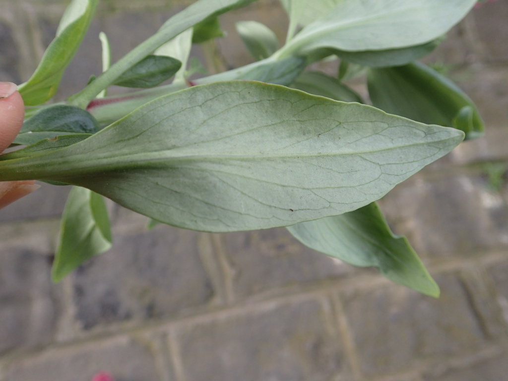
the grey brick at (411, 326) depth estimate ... 76.5 centimeters
